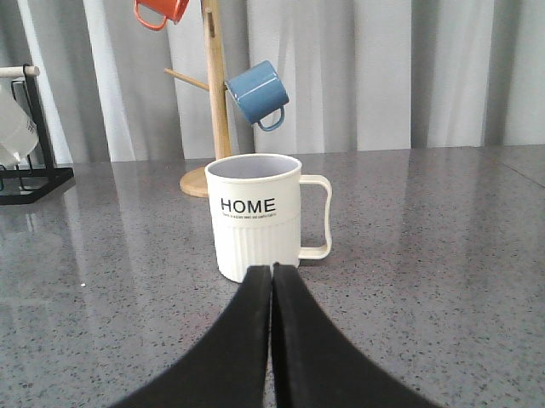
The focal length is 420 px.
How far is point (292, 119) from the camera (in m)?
0.742
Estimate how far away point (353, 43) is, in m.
0.704
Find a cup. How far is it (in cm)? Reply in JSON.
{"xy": [258, 91], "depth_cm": 56.1}
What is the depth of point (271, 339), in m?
0.101
